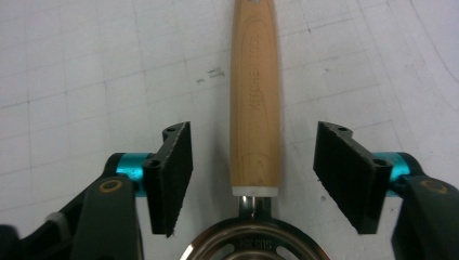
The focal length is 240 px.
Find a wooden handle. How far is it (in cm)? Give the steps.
Position in the image: (256, 125)
Edge pixels: (231, 98), (278, 98)
Apparent size = 278 - 231 = 47 px
Actual size ≈ 2.1 cm
Distance = focal length · actual size / apparent size = 240 · 2.1 / 47 = 10.7 cm
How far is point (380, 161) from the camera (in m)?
0.065
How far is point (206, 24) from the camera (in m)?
0.135
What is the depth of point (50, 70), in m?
0.140
